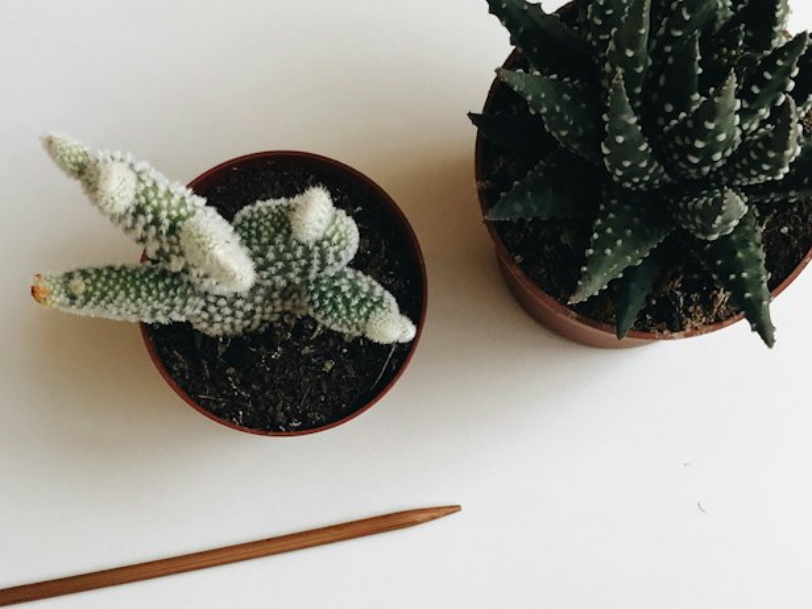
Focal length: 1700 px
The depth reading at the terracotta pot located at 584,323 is 38.2 centimeters.
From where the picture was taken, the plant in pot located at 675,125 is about 33.4 centimeters away.
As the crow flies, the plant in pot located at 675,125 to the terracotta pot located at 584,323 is 5.9 centimeters.
